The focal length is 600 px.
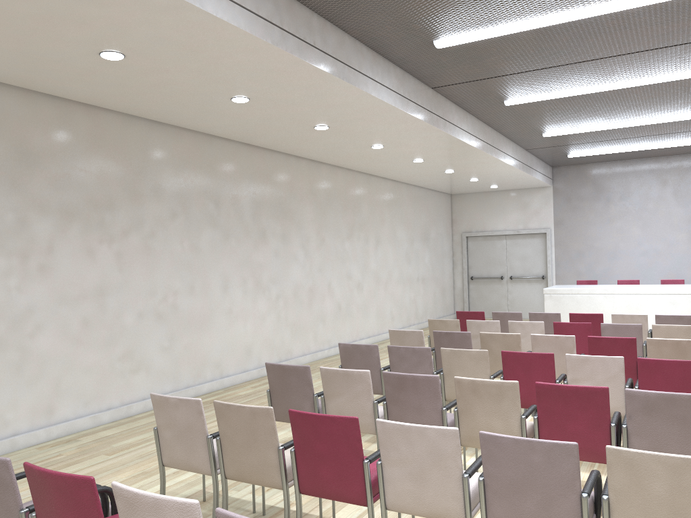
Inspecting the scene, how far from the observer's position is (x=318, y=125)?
7853 millimetres

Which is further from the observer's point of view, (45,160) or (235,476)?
(45,160)

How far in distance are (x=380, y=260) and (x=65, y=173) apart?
760 centimetres

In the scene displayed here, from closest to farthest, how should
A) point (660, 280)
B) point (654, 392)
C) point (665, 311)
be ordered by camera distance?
point (654, 392), point (665, 311), point (660, 280)

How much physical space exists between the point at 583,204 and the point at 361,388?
12412 mm

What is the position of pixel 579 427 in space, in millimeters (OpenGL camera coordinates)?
(1501, -1079, -3831)

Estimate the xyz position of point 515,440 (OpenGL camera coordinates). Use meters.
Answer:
(0.78, -0.83, -2.75)

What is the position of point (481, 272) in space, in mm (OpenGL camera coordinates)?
(3769, -349, -16590)

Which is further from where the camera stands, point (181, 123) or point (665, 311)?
point (665, 311)

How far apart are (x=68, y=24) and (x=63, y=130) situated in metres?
2.17

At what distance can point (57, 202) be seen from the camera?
20.4 feet

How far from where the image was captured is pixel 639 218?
14.6m

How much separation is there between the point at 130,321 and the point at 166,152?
2.16 metres

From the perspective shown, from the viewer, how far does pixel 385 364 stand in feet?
32.2

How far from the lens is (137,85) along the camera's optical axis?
587 cm

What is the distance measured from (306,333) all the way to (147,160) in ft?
13.9

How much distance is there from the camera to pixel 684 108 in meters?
9.60

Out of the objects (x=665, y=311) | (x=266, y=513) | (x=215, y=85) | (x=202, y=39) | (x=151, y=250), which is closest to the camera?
(x=266, y=513)

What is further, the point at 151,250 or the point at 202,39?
the point at 151,250

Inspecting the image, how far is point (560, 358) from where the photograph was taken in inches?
245

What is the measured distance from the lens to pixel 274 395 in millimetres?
5018

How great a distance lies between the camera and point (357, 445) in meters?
3.21

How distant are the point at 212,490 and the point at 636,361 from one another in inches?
164
